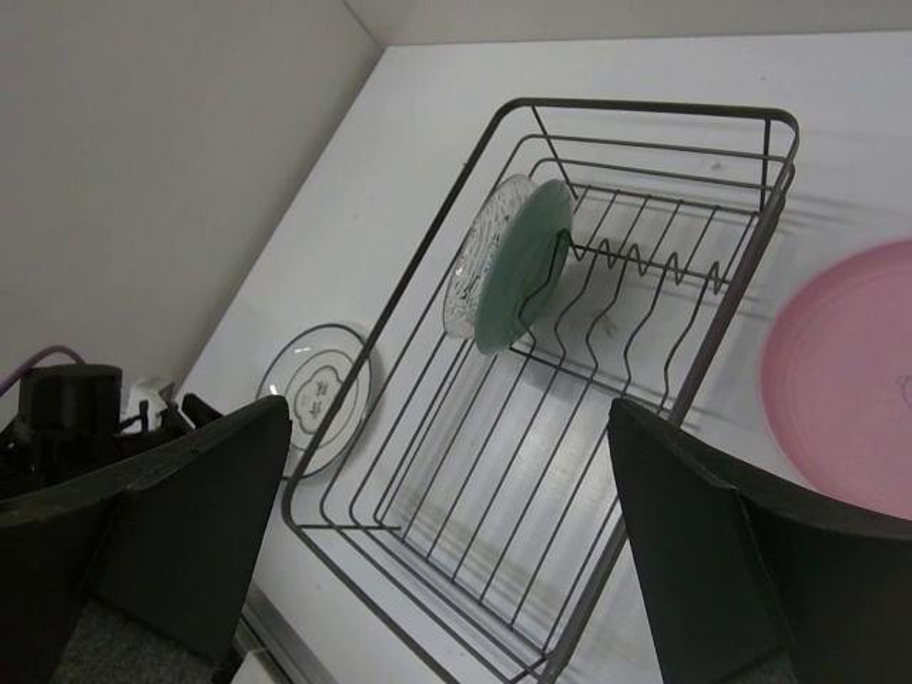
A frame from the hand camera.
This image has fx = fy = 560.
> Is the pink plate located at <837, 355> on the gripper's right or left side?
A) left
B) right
B
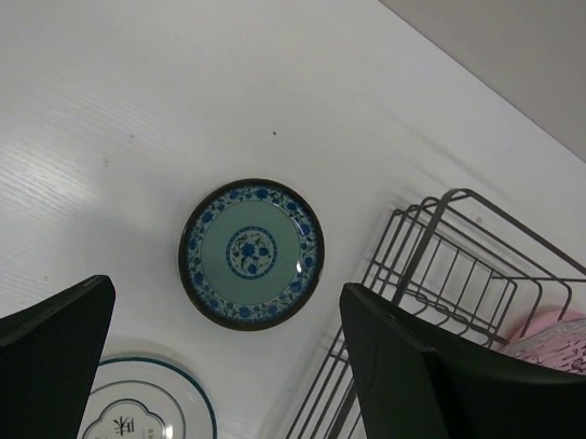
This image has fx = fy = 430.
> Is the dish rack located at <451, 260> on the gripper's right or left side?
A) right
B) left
A
